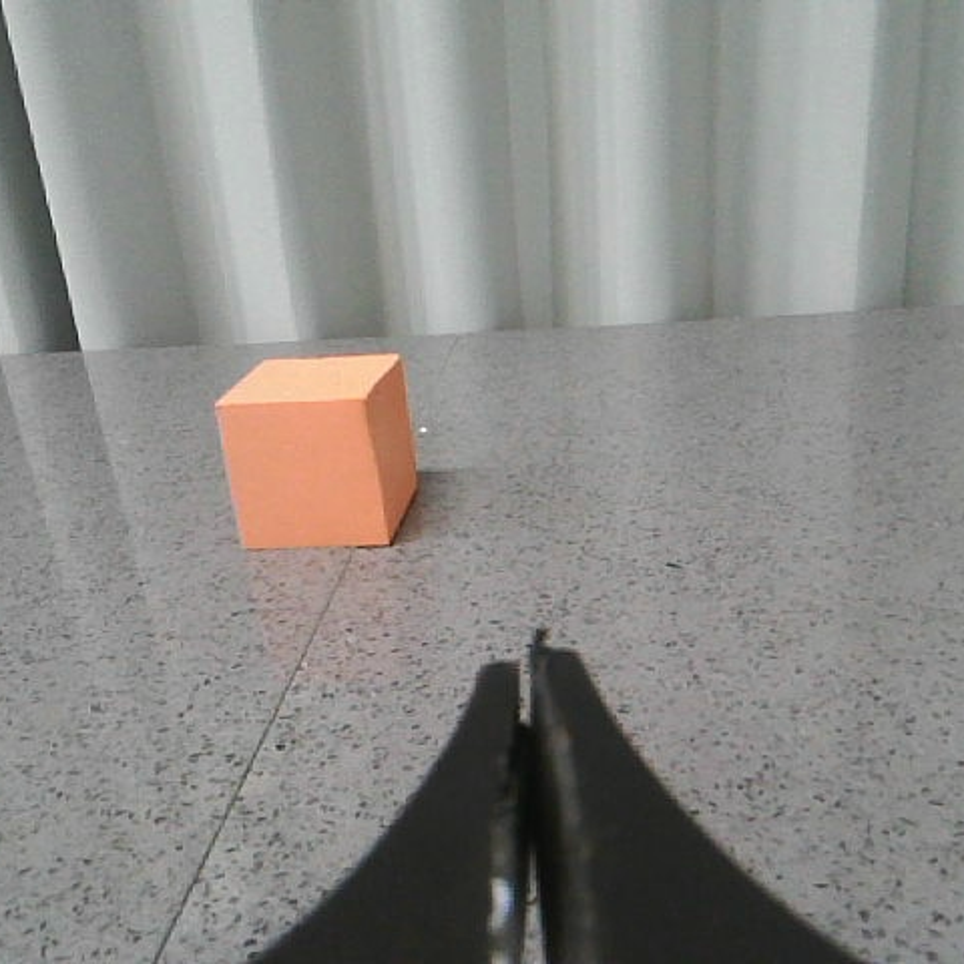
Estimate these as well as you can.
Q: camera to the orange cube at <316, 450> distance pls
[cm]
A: Around 38.0 centimeters
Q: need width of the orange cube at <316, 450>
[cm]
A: Around 8.1 centimeters
